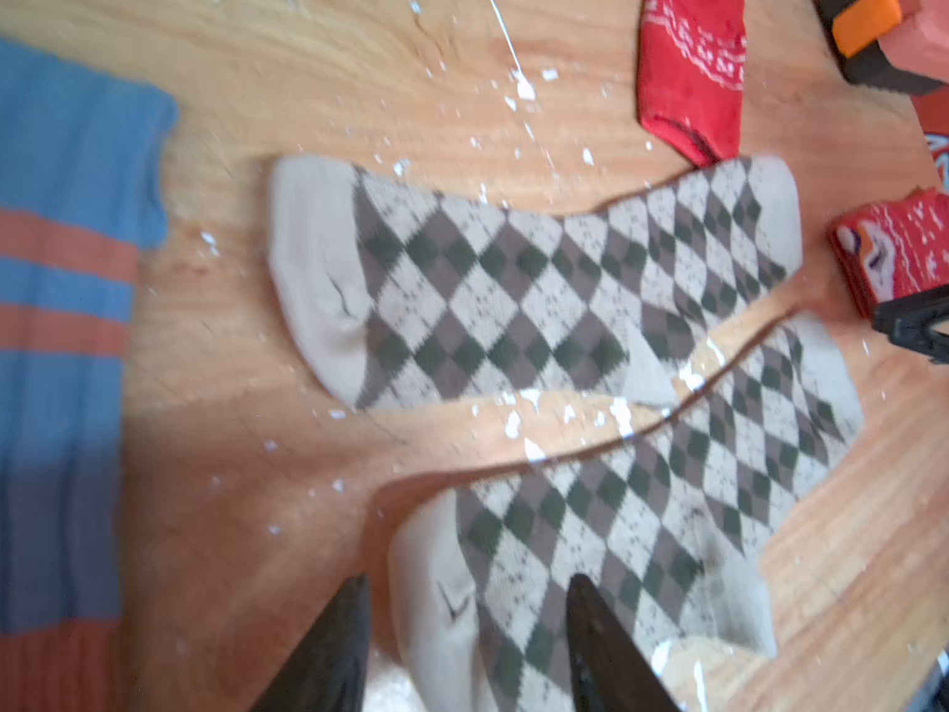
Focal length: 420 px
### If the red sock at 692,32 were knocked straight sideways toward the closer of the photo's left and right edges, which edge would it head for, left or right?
right

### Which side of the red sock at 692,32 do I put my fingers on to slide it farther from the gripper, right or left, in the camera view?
left

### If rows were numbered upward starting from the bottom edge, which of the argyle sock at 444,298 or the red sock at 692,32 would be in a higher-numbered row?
the red sock

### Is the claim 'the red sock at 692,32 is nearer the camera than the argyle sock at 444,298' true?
no

